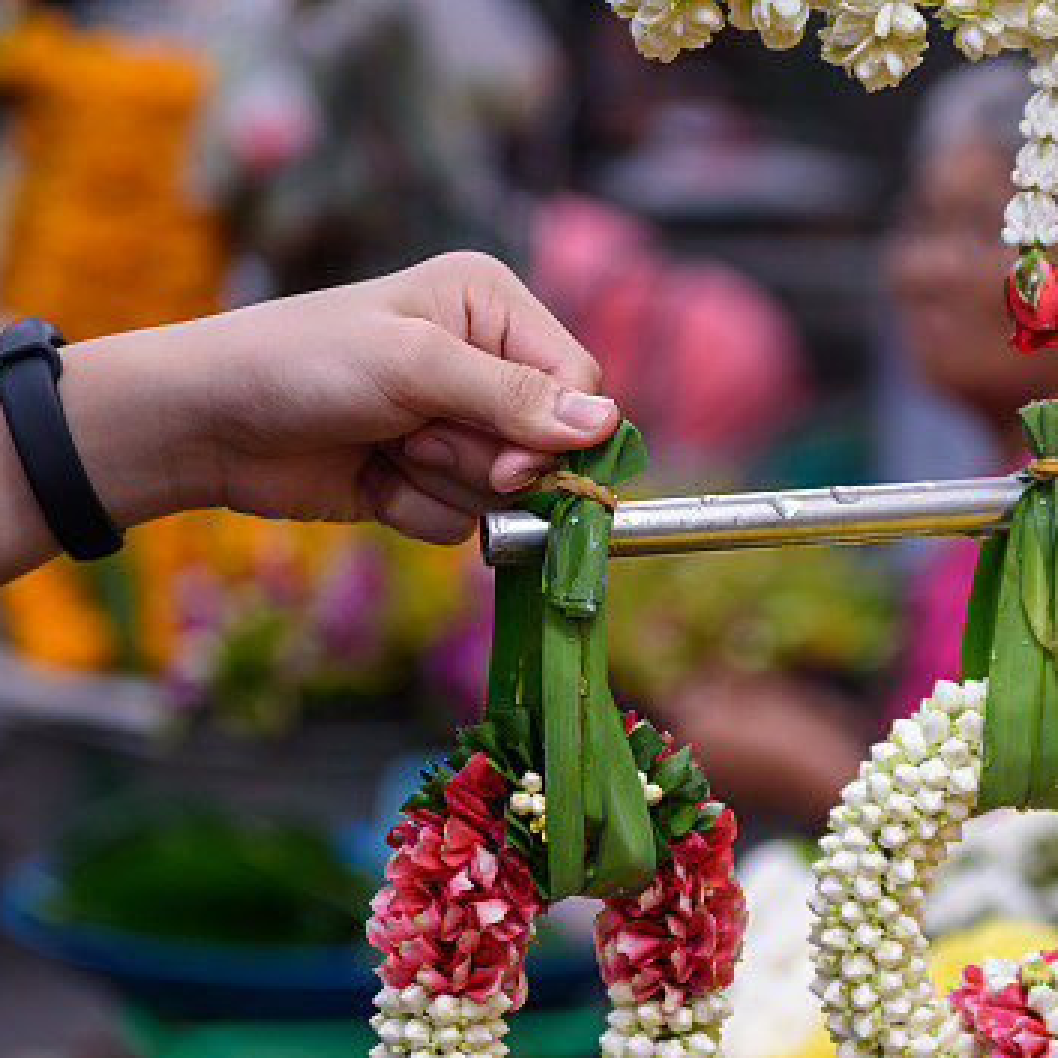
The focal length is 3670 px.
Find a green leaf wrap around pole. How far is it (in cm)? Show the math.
Position in the image: (570, 681)
Edge pixels: (564, 454), (588, 891)
Span in the image = √((588 - 564)² + (891 - 454)²) = 438 px
Real span ≈ 10.4 cm
Depth = focal length × real span / span in the image = 3670 × 10.4 / 438 = 87.1 cm
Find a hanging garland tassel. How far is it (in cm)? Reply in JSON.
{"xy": [1038, 1005], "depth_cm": 88.8}
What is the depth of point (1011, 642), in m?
0.88
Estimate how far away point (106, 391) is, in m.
0.94
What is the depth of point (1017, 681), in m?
0.88
